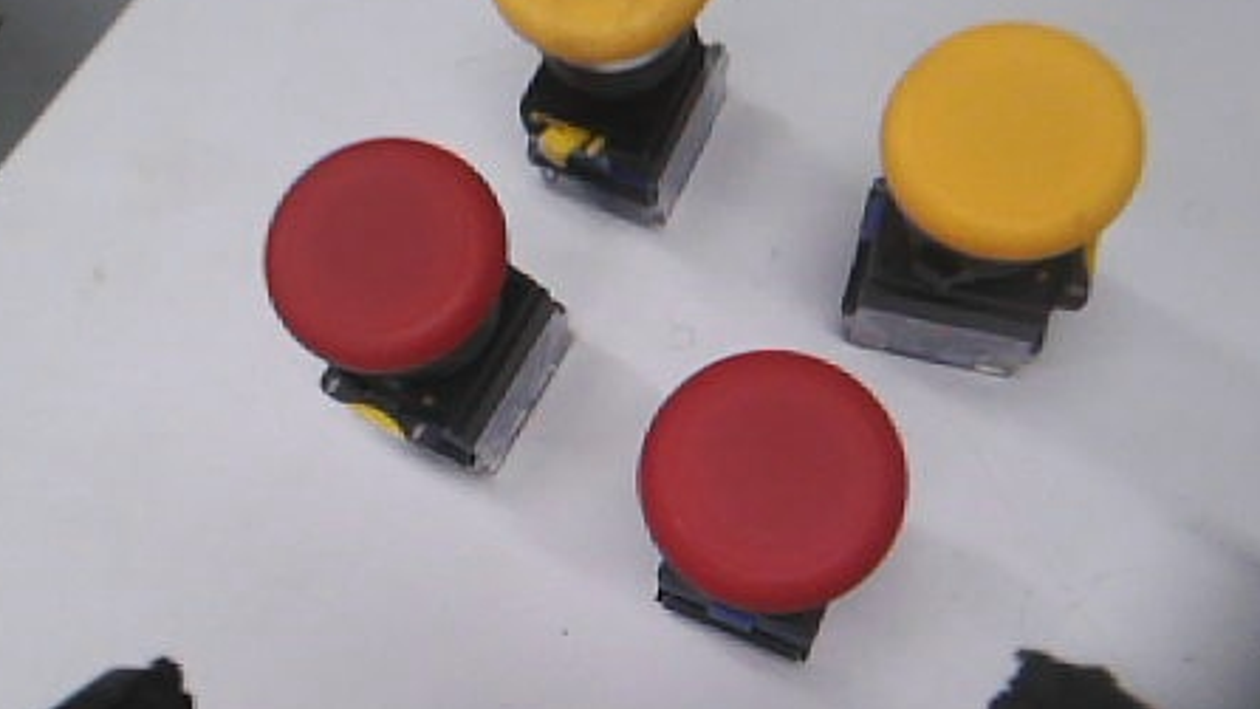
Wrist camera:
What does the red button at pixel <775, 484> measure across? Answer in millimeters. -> 38
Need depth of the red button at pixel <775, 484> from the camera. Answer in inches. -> 7.8
